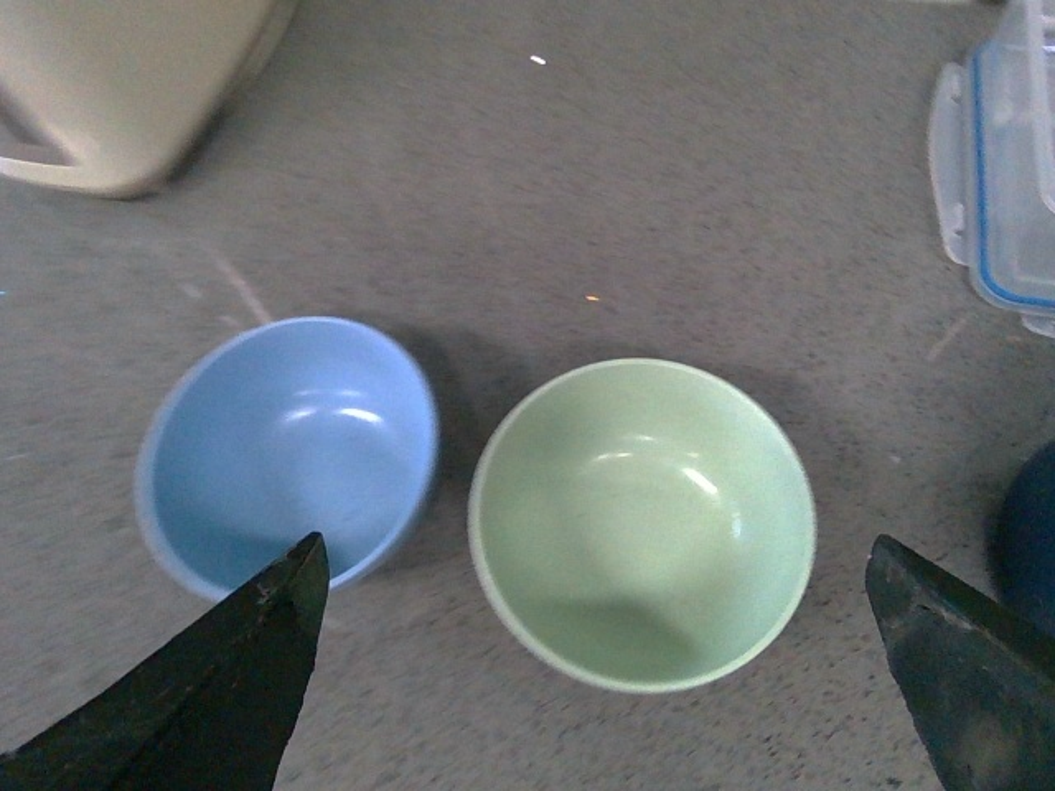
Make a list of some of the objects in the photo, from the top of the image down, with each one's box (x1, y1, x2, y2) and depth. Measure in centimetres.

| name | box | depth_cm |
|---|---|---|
| clear plastic food container | [928, 0, 1055, 338] | 35.7 |
| blue bowl | [135, 318, 438, 600] | 34.4 |
| light green bowl | [468, 359, 816, 692] | 31.5 |

